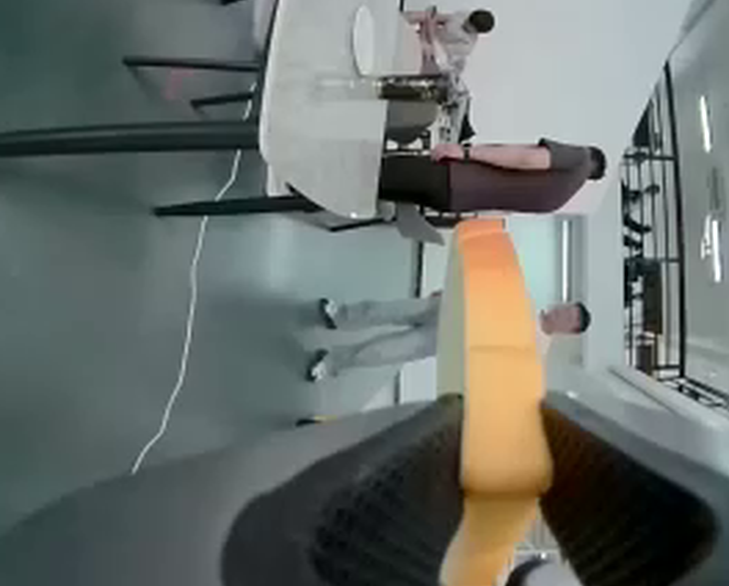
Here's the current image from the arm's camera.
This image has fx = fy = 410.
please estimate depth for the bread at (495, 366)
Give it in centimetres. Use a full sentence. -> From where the picture was taken, the bread at (495, 366) is about 11.0 cm away.
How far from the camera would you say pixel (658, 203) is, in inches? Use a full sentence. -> In camera coordinates, pixel (658, 203) has a depth of 177.1 in.
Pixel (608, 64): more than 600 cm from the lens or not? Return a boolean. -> False
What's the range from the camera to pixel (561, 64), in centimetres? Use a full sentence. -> Pixel (561, 64) is at a depth of 314.2 cm.
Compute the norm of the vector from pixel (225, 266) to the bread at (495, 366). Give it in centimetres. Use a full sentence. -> Between pixel (225, 266) and the bread at (495, 366), the distance is 151.8 cm.
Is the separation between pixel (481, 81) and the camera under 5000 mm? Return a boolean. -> True
